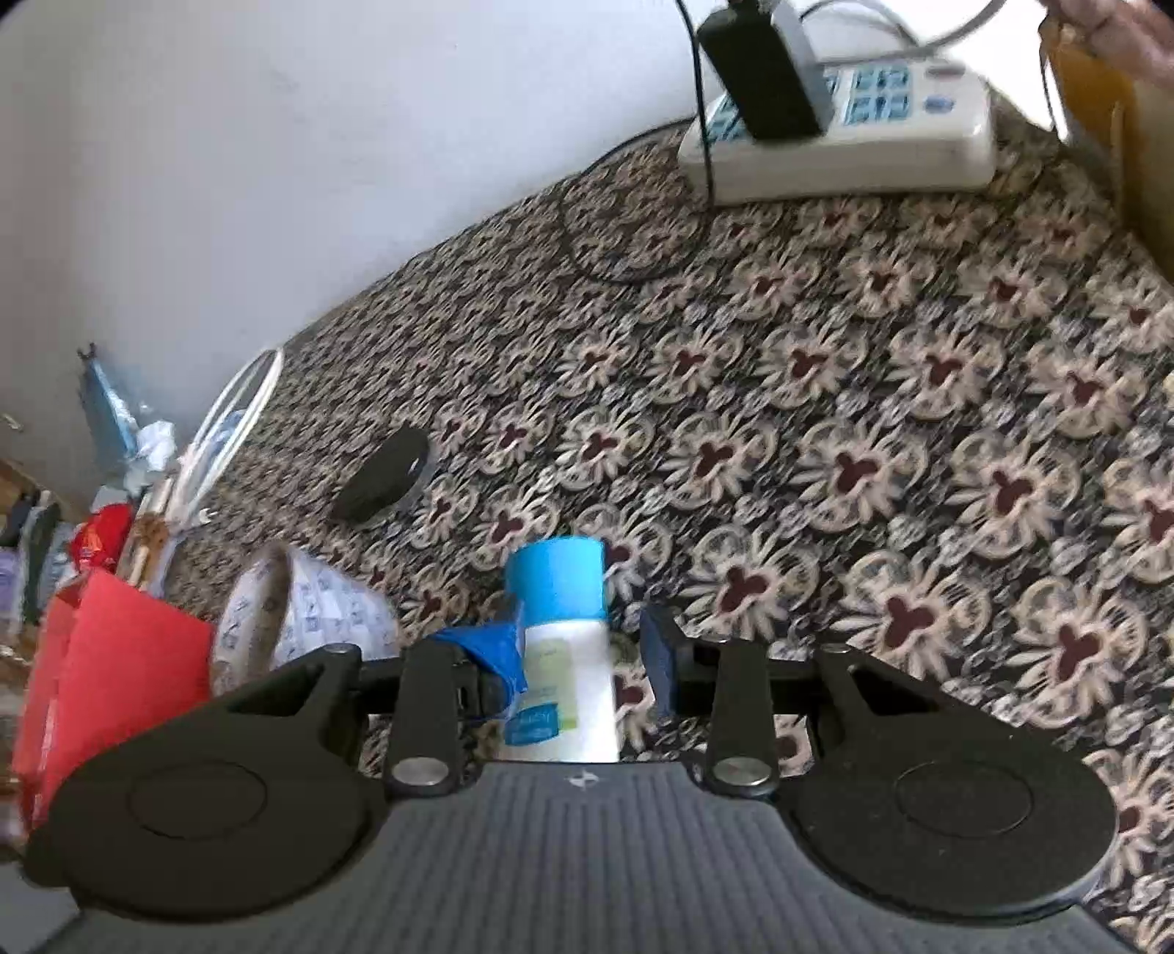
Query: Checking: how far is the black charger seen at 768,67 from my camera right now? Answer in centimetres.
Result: around 16.7cm
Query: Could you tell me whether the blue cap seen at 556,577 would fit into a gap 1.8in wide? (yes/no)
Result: yes
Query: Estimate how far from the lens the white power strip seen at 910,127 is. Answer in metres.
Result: around 0.163m
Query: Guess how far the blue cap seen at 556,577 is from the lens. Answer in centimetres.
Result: around 16.7cm
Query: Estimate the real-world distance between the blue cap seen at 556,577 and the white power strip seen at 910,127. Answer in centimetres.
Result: around 22.8cm
